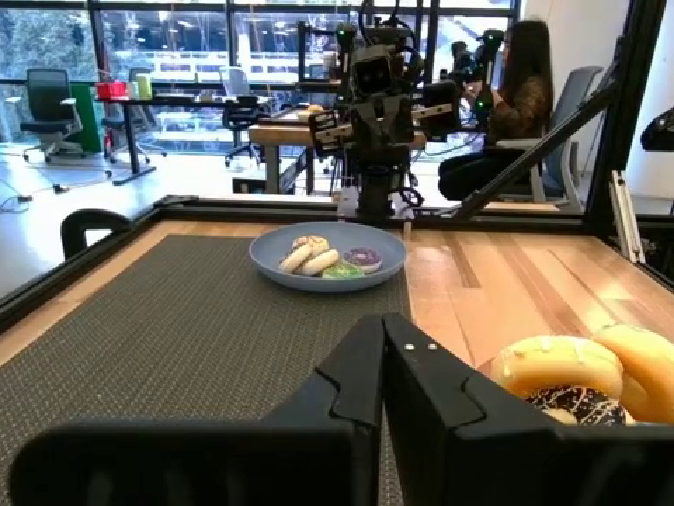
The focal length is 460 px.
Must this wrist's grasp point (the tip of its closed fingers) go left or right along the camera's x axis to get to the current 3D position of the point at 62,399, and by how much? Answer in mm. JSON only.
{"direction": "left", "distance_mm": 222}

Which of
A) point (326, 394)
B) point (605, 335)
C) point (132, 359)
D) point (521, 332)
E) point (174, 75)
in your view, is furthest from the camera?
point (174, 75)

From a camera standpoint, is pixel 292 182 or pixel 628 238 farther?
pixel 292 182

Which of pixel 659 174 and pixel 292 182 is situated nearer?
pixel 292 182

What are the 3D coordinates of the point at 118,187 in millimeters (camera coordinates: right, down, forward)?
(-1924, -576, 4035)

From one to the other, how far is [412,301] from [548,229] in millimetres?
378

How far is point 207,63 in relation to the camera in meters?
4.237

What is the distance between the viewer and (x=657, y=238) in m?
0.749

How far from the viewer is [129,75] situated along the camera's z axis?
4.274m

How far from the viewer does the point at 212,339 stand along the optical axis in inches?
17.09

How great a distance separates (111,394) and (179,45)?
4537 mm

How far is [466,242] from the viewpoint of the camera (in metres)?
0.713

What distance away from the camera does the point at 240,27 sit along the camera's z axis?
4100 millimetres

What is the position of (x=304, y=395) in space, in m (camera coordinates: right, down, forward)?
(-0.005, 0.021, 0.067)

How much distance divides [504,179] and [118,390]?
629mm

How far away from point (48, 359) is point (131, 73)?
4.557m

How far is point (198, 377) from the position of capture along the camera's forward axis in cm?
37.7

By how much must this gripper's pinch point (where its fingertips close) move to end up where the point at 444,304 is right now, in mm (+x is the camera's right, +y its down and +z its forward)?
(110, 38, 404)

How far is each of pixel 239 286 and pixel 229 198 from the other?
1.263 feet

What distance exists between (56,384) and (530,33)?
2.464 metres

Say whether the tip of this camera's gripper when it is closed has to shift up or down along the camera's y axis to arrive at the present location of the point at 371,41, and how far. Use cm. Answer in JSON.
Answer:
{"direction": "up", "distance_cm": 29.8}

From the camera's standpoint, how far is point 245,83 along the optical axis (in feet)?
13.378

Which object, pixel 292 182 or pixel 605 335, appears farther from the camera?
pixel 292 182

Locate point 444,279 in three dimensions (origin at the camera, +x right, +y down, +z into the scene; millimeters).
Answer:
(138, 33, 581)

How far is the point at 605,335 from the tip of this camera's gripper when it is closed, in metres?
0.270

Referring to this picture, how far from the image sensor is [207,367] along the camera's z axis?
39.0 cm

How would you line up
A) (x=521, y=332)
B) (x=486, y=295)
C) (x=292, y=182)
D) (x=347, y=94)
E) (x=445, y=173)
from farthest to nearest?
(x=292, y=182), (x=445, y=173), (x=347, y=94), (x=486, y=295), (x=521, y=332)
